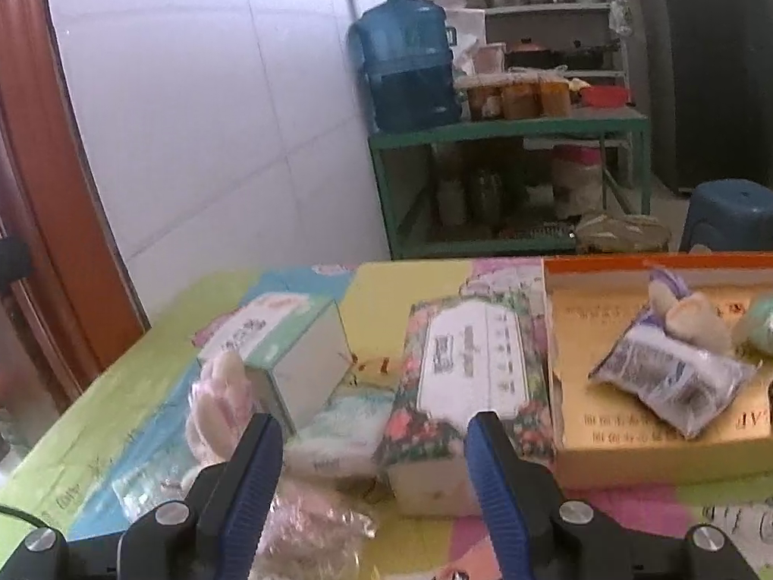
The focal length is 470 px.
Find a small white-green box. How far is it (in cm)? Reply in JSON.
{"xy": [292, 346], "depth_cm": 29.8}
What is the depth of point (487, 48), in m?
1.53
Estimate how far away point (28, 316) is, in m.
0.46
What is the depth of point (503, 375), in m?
0.24
